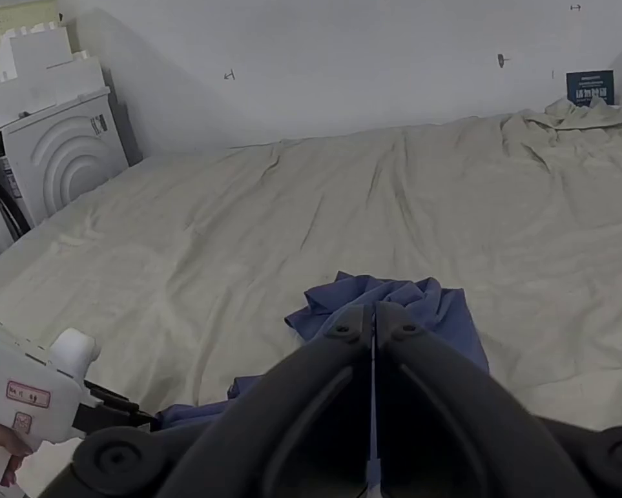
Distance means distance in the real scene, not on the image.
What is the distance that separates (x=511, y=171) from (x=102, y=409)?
75.5 centimetres

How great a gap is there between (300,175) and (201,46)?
0.785 m

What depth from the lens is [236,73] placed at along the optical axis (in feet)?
4.110

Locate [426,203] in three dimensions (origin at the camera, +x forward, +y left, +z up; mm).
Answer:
(637, -208, 79)

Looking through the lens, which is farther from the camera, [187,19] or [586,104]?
[187,19]

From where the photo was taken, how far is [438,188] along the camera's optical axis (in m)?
0.671

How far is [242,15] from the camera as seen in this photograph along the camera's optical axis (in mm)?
1115

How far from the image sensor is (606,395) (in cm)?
26.0

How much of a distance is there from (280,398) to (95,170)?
63.27 inches

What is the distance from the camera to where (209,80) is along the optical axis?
130.7cm

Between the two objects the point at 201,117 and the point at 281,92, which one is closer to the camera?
the point at 281,92

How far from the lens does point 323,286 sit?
0.475 meters

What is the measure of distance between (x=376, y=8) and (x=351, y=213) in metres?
0.750

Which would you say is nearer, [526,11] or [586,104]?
[526,11]

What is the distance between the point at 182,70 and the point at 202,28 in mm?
205

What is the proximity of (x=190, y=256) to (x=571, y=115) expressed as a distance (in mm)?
1016

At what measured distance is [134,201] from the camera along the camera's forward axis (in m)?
1.001

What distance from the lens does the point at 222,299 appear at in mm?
544

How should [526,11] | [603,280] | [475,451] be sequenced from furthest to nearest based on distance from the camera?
[526,11] → [603,280] → [475,451]

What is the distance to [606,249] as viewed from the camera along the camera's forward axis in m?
0.399

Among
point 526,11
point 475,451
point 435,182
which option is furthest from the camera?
point 526,11

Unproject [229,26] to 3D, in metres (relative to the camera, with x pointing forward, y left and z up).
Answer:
(1.156, 0.328, 0.787)

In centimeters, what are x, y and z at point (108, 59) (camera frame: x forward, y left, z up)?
(142.8, 100.5, 81.6)
